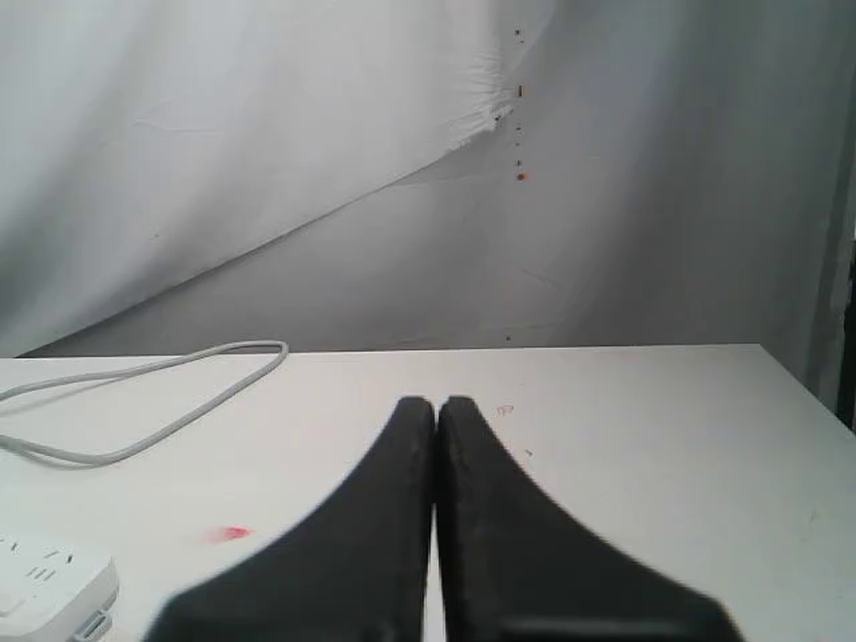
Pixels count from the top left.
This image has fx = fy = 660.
required lateral move for the power strip at <47, 578> - Left
tool-frame up/down offset to the power strip at <47, 578> - Down 208 mm
fingers to the power strip at <47, 578> forward along the gripper's pointing direction - 197 mm
